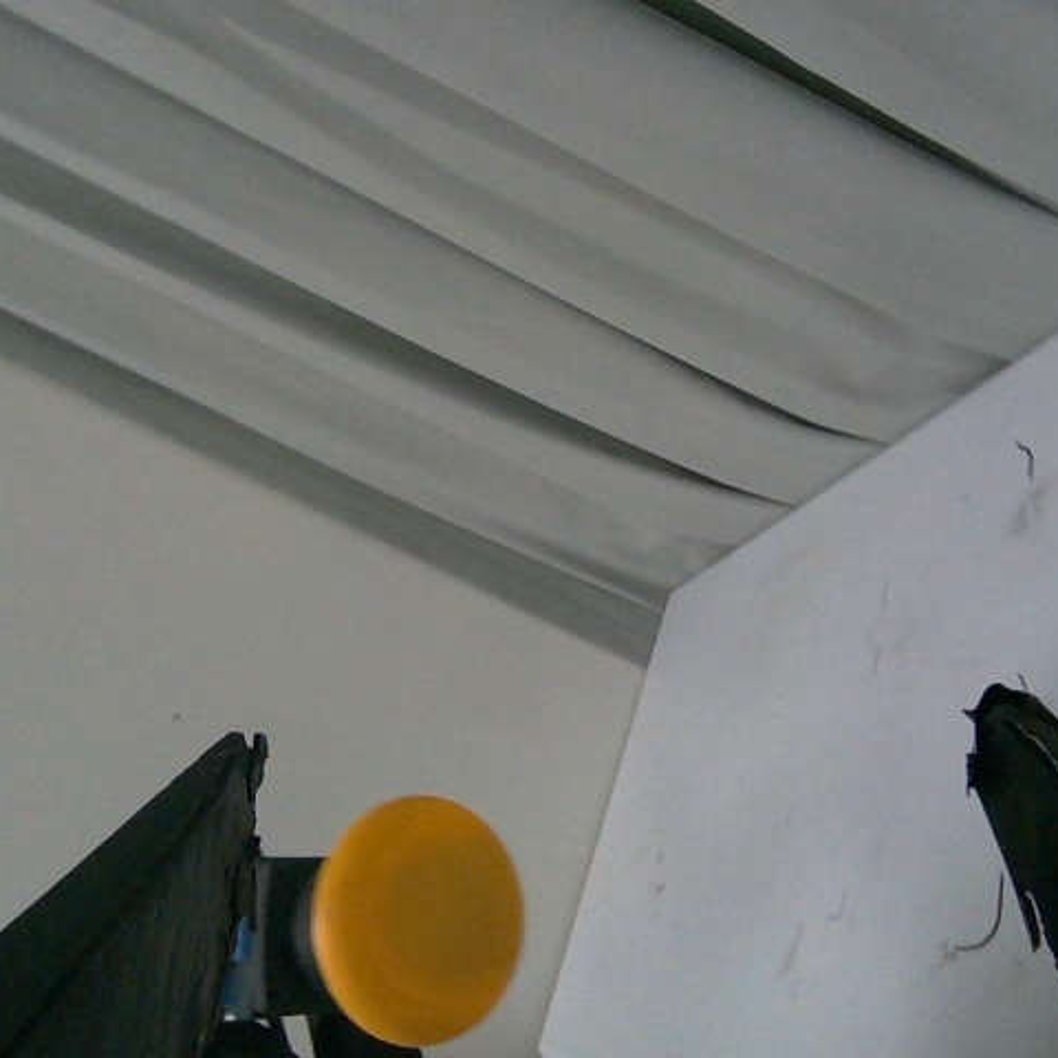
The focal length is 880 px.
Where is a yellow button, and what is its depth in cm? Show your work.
Position in the image: (415, 909)
Opposite edges: (311, 921), (523, 921)
Span in the image = 523 − 311 = 212 px
Actual span ≈ 3.6 cm
Depth = focal length × actual span ÷ span in the image = 880 × 3.6 ÷ 212 = 14.9 cm
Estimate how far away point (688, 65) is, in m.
0.450
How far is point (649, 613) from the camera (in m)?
1.018
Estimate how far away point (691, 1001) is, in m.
0.624
